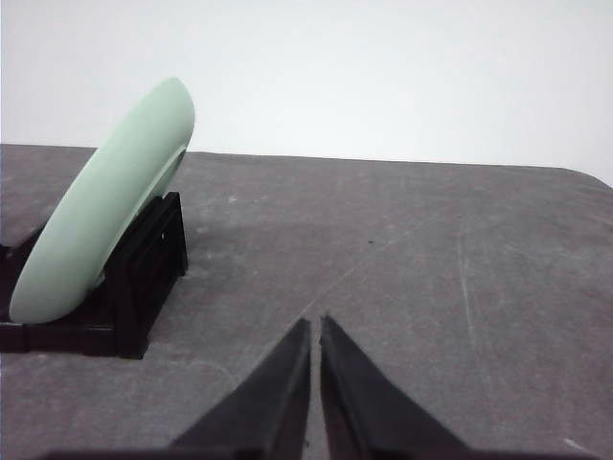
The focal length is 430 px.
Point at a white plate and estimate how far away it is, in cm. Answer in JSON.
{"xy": [130, 170], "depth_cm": 23.9}
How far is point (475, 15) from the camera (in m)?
0.625
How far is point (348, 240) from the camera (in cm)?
46.9
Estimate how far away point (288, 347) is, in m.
0.104
